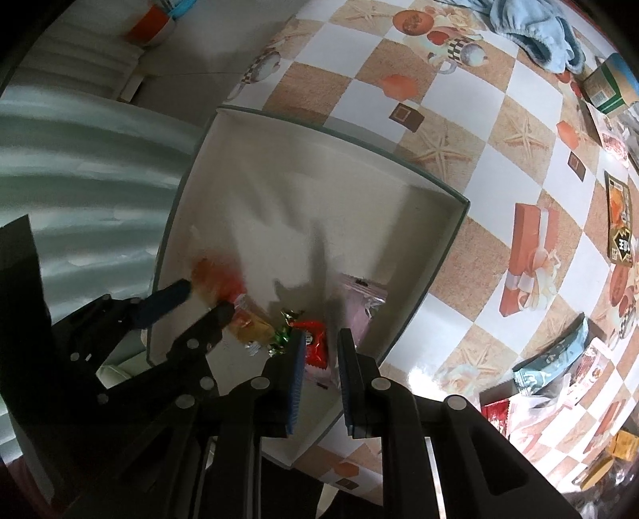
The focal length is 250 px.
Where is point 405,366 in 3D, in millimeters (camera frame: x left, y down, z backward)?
(-68, 74, -181)

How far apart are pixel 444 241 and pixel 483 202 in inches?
2.09

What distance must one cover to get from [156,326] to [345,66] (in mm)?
315

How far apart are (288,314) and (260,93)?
201 millimetres

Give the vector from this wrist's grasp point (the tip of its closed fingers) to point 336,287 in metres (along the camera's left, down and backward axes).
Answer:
(-0.010, -0.026, -0.053)

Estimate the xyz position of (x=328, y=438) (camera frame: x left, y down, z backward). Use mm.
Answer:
(-8, 167, -211)

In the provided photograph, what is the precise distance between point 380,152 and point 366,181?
33 millimetres

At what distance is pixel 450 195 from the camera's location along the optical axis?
0.431 ft

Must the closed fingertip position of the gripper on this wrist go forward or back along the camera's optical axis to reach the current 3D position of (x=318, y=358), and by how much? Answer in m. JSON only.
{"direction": "forward", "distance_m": 0.043}

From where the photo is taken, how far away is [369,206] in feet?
0.554

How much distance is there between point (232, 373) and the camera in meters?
0.221

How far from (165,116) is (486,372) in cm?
85.7

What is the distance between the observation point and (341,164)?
0.169 metres

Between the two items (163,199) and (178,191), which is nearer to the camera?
(178,191)

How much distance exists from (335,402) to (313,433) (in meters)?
0.047

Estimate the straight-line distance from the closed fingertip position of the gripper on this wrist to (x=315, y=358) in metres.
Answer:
0.051

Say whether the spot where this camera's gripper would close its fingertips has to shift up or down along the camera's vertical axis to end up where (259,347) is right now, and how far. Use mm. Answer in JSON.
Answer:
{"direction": "down", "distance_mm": 27}

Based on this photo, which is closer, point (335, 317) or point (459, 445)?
point (459, 445)

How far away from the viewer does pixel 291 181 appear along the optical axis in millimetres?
181

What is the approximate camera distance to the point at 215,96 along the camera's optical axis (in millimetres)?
787

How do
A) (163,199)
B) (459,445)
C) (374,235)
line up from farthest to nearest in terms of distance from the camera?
(163,199), (374,235), (459,445)

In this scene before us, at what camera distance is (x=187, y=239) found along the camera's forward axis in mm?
211

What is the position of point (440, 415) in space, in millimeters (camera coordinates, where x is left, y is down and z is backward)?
(-40, 47, -65)

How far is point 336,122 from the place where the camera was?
17.0 cm

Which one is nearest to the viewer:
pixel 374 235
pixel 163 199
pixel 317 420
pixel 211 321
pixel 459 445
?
pixel 459 445

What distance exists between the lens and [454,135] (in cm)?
14.7

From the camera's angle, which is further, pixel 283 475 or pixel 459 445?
pixel 283 475
